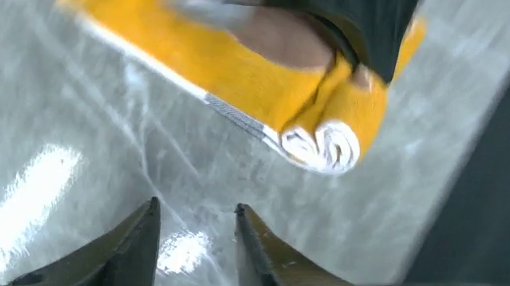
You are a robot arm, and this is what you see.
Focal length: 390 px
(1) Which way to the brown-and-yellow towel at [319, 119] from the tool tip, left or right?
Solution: Right
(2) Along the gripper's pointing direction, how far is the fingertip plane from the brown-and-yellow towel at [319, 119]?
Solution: 11.3 centimeters
